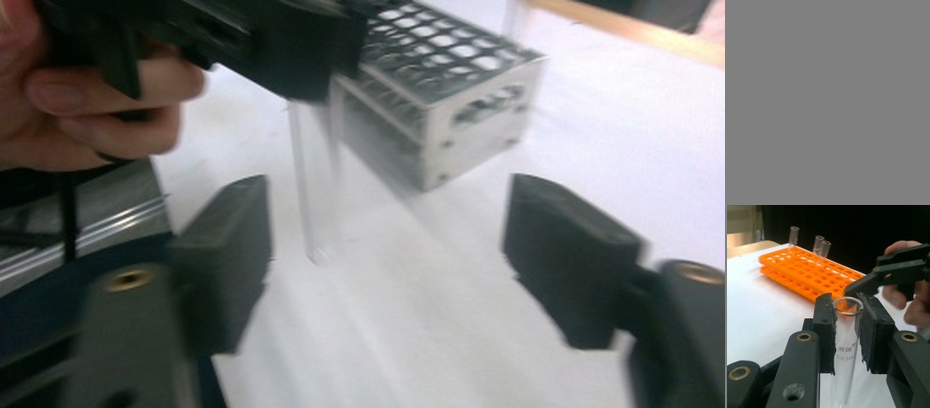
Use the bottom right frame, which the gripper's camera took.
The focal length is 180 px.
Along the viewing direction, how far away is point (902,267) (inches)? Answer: Approximately 7.0 in
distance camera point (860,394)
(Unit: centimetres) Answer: Approximately 23.7 cm
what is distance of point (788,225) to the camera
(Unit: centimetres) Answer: Approximately 139.0 cm
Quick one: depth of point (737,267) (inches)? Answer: Approximately 17.3 in
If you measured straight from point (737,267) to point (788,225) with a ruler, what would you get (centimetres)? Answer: Approximately 108.7 cm
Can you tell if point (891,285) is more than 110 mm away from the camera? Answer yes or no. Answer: Yes
